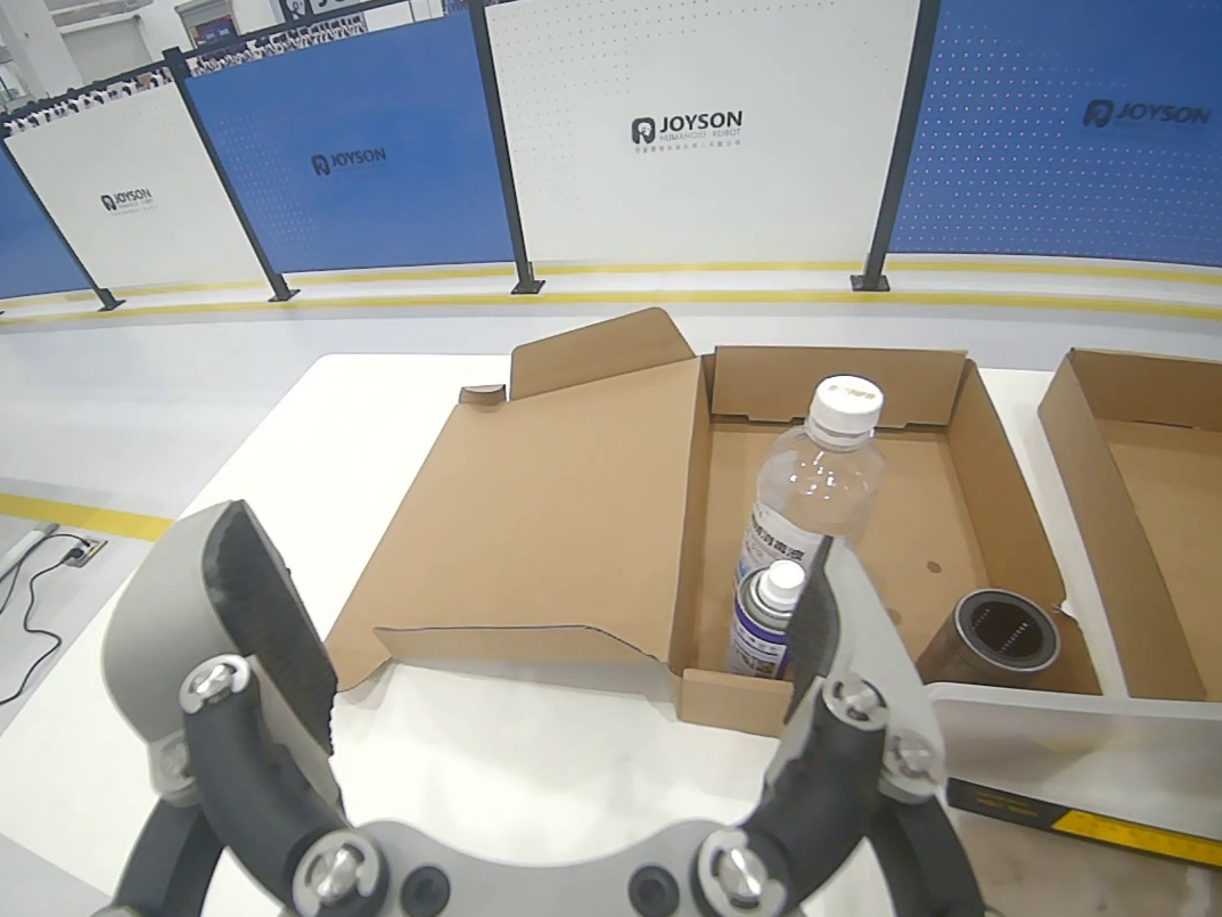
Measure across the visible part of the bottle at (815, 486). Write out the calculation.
True span ≈ 5.6 cm
Edge pixels: (763, 467), (871, 506)
Apparent span = √((871 - 763)² + (506 - 467)²) = 115 px
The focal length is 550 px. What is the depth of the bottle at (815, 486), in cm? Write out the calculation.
Distance from the camera = focal length · true span / apparent span = 550 · 5.6 / 115 = 26.8 cm
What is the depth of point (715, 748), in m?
0.331
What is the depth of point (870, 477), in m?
0.272
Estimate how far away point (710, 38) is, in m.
1.761
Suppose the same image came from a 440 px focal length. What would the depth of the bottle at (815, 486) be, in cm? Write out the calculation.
Distance from the camera = focal length · true span / apparent span = 440 · 5.6 / 115 = 21.4 cm
